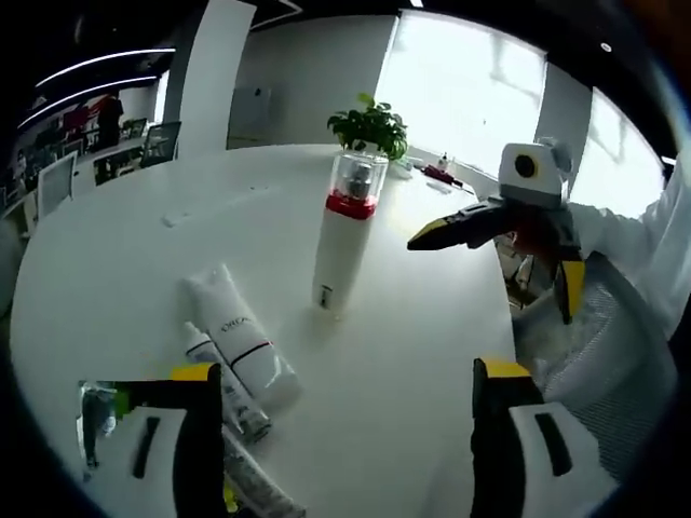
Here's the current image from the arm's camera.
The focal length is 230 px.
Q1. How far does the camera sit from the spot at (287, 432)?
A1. 5.2 inches

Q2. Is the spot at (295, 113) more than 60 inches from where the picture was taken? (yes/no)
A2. yes

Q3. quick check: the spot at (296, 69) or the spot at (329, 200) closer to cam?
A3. the spot at (329, 200)

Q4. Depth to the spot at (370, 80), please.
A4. 77.2 inches

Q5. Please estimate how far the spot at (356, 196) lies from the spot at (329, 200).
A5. 0.9 inches

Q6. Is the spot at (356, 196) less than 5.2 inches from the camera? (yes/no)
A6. no

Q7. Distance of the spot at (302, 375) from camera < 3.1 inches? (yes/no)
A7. no

